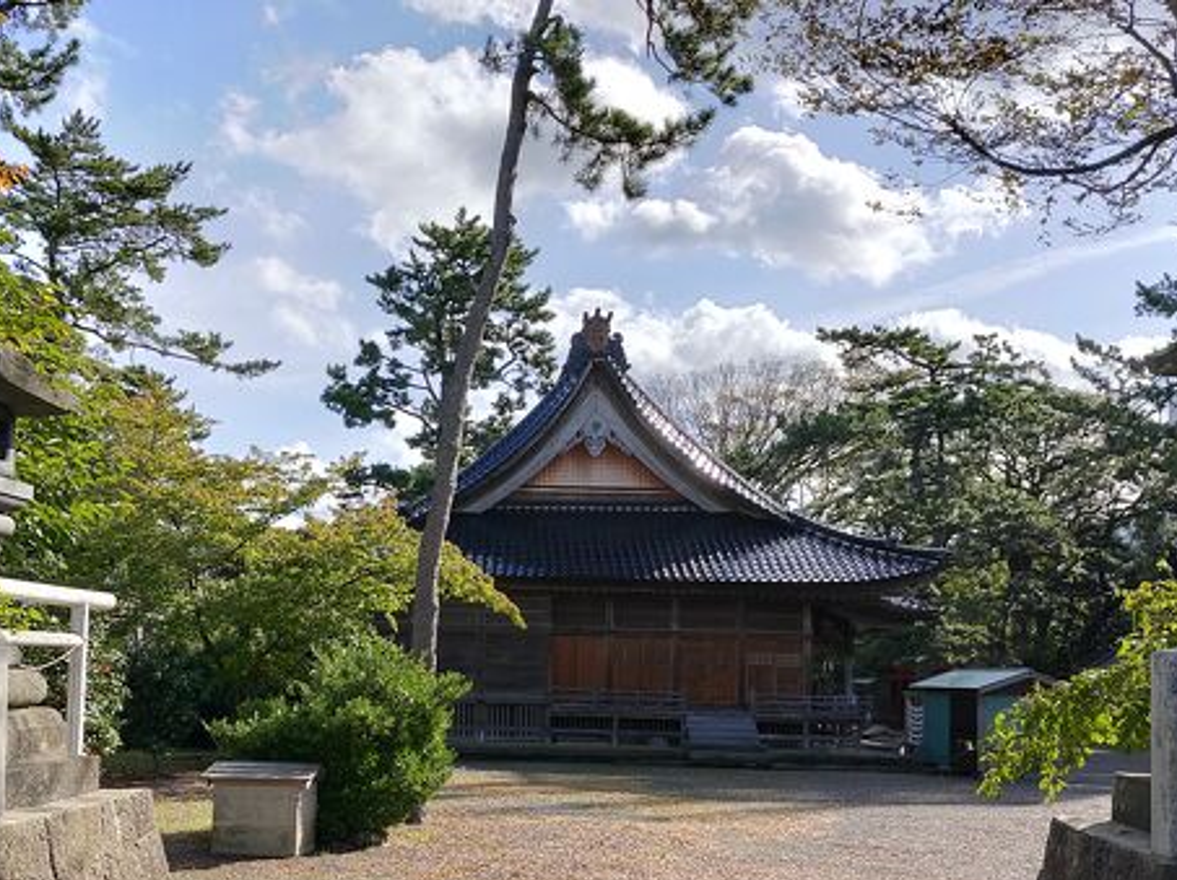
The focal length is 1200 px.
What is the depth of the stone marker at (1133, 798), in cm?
463.3
